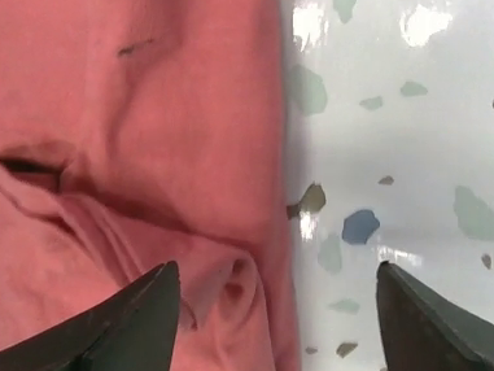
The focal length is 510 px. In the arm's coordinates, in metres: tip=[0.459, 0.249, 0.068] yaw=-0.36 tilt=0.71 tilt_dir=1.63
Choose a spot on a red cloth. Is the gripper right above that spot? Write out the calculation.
Red cloth: pixel (91, 36)
Where the gripper would land: (322, 231)
Offset right in the picture ≈ -0.077 m
Offset up in the picture ≈ 0.071 m
Picture right, in the arm's axes = (cos(yaw), sin(yaw)) = (cos(-0.36), sin(-0.36)) = (0.936, -0.352)
Picture up, in the arm's axes = (-sin(yaw), cos(yaw)) = (0.352, 0.936)
Move = offset right · picture right + offset up · picture up = -0.077 · (0.936, -0.352) + 0.071 · (0.352, 0.936) = (-0.047, 0.094) m
Goal = tip + move = (0.459, 0.249) + (-0.047, 0.094) = (0.412, 0.343) m
Distance to move = √((-0.047)² + 0.094²) = 0.105 m
Lined up (within 0.02 m)? 0.105 ≥ 0.02, so no
